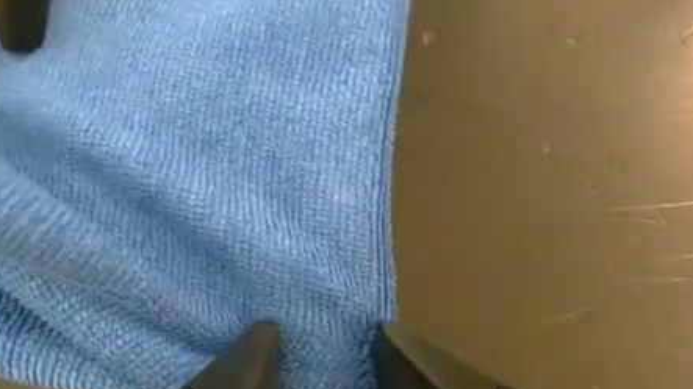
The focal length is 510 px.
the blue microfiber towel near x=64, y=206 target offset from fingertips (cm; positive means right and down and forward):
-6.0, -2.7, 1.6
